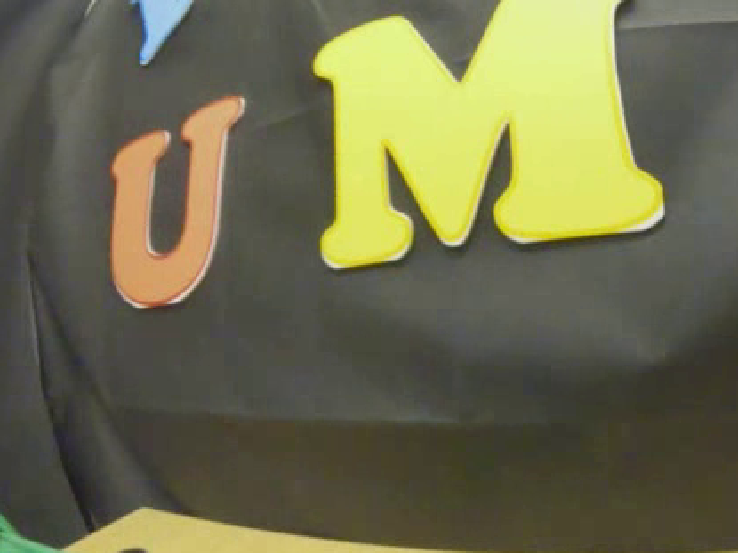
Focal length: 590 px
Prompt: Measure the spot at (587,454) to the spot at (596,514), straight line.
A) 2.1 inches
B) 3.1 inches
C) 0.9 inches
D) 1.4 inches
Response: B) 3.1 inches

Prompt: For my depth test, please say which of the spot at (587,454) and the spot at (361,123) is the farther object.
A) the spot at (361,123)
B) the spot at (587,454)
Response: A) the spot at (361,123)

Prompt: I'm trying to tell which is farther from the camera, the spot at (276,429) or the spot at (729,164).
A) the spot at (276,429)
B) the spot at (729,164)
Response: A) the spot at (276,429)

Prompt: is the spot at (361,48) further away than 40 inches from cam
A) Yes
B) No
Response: B) No

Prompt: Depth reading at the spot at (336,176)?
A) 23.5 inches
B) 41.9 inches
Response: A) 23.5 inches

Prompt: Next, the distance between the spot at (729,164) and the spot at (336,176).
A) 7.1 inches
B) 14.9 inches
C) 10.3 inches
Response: B) 14.9 inches

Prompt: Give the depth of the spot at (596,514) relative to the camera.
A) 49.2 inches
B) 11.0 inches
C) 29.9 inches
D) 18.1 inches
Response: D) 18.1 inches

